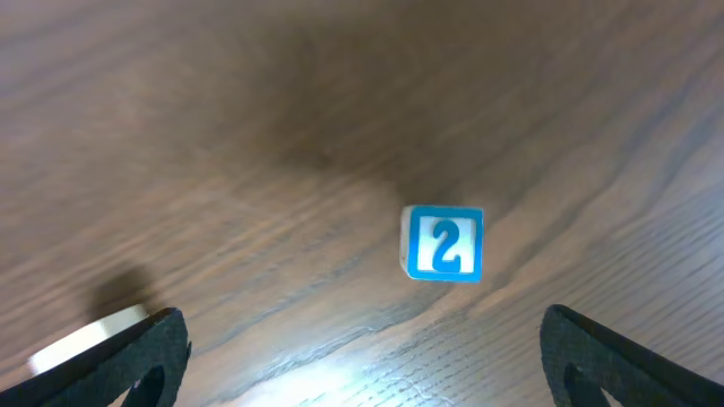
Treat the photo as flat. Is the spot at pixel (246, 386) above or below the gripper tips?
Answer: Below.
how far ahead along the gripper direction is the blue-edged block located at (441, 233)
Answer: 5.6 cm.
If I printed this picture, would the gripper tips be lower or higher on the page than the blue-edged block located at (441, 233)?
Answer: Lower.
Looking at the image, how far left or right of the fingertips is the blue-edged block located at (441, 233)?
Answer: 3.3 cm right.
